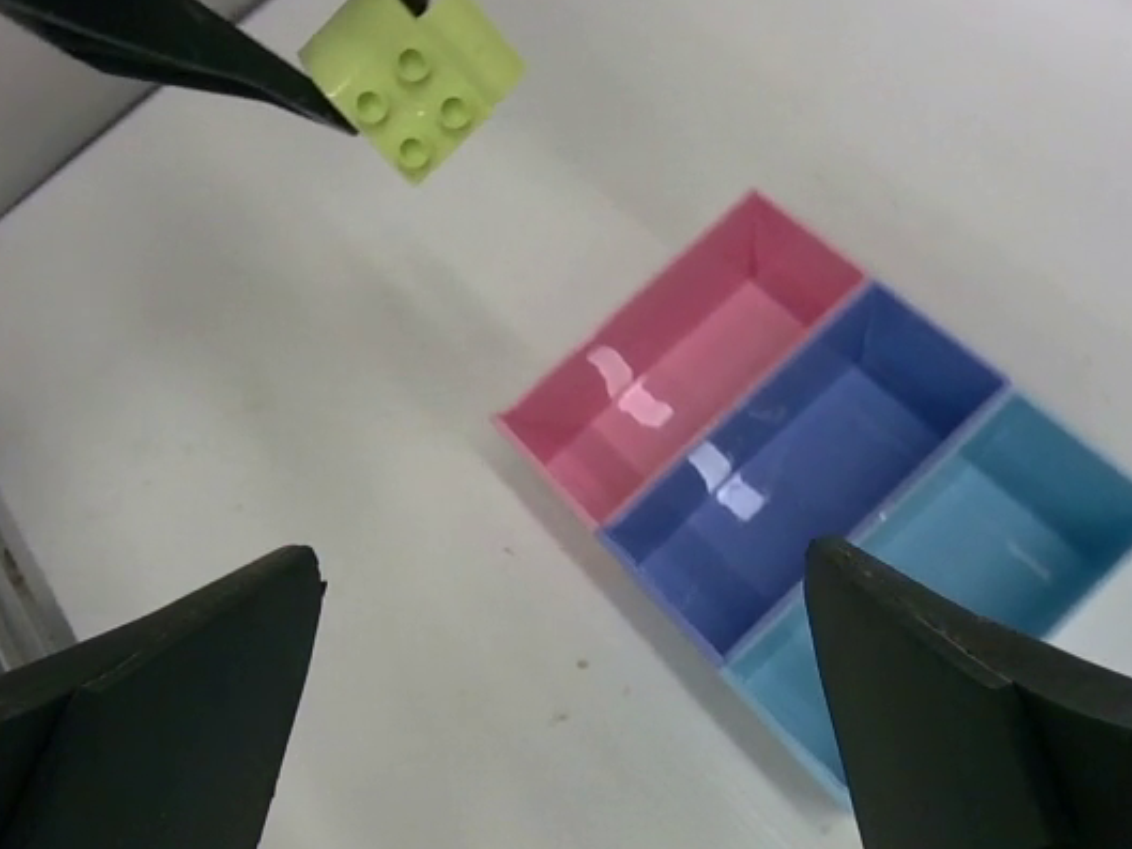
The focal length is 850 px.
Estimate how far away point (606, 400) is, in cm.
44.2
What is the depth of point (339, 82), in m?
0.231
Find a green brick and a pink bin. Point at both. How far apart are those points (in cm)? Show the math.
Green brick: at (411, 80), depth ≈ 23.1 cm
Pink bin: at (675, 360), depth ≈ 44.9 cm
Offset across the image ≈ 10.8 cm
Depth offset = 44.9 − 23.1 = 21.8 cm
Total distance = √(offset across the image² + depth offset²) = √(10.8² + 21.8²) = 24.3 cm
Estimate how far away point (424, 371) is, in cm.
48.4
